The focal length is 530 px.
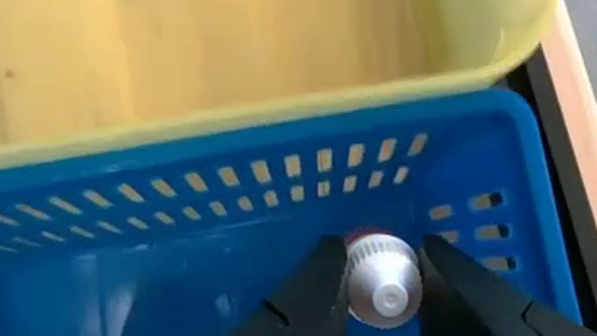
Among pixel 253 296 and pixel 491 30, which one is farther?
pixel 253 296

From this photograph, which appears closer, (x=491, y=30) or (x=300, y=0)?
(x=491, y=30)

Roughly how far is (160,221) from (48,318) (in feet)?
0.15

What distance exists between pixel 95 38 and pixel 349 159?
0.302 feet

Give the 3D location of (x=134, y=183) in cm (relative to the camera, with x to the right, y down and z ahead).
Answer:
(-3.3, 0.3, 11.0)

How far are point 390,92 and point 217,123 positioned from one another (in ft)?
0.10

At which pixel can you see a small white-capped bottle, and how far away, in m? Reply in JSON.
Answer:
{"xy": [379, 282], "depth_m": 0.094}

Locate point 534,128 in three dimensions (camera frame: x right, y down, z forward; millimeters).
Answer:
(46, -8, 100)

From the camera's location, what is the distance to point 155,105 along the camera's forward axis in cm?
15.9

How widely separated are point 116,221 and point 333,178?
0.05 m

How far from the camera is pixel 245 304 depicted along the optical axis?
15.0 cm

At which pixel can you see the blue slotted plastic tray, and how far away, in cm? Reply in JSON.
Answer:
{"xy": [67, 289], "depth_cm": 15.1}

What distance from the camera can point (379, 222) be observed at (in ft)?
0.49

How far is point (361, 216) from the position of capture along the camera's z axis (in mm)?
150

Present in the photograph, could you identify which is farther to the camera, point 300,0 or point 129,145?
point 300,0

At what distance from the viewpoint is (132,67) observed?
0.528ft

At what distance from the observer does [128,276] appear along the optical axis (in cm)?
15.1

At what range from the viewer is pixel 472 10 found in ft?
0.42

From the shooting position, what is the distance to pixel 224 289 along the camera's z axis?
0.15 m
